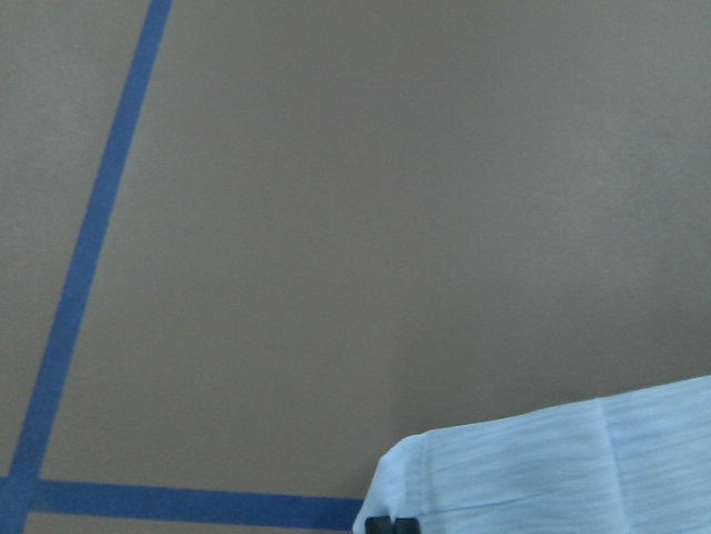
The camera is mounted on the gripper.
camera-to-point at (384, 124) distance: 9 inches
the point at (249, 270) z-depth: 8 inches
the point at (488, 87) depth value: 10 inches
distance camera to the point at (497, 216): 9 inches
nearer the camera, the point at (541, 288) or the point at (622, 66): the point at (541, 288)
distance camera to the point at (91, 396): 7 inches
